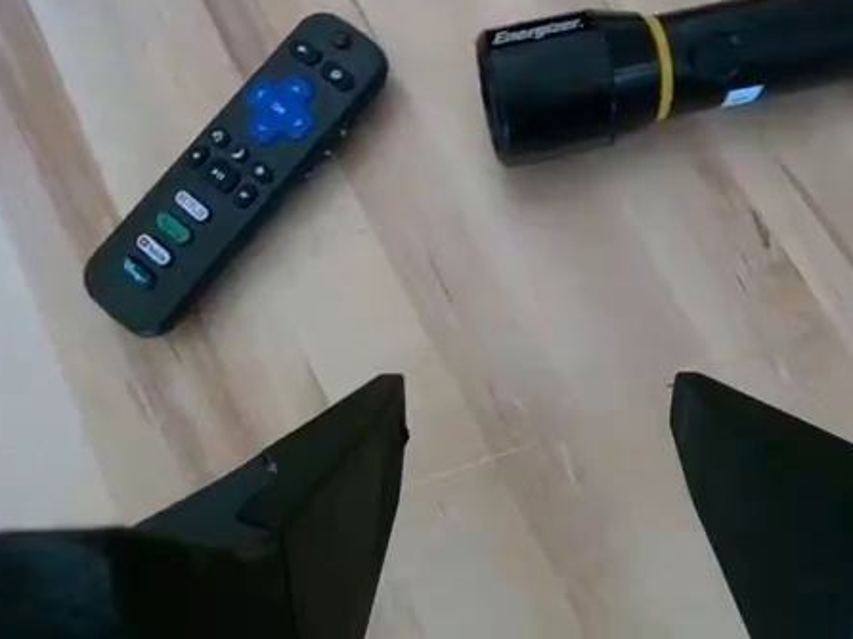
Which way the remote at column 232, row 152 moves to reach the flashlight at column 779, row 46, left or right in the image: right.
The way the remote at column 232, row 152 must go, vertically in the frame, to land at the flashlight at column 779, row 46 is up.
